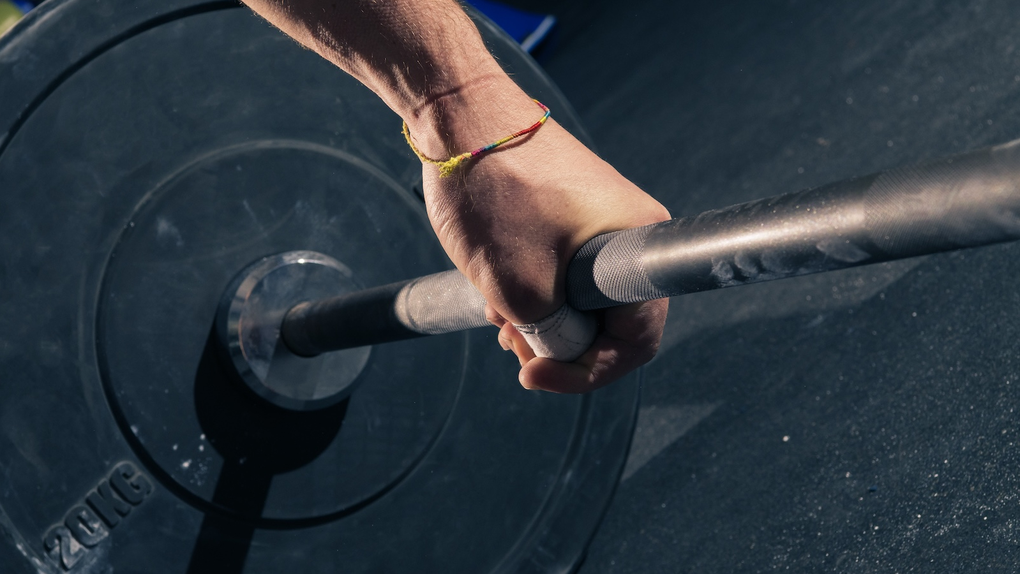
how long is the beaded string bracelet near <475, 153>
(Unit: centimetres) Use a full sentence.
End to end, the beaded string bracelet near <475, 153> spans about 6.3 centimeters.
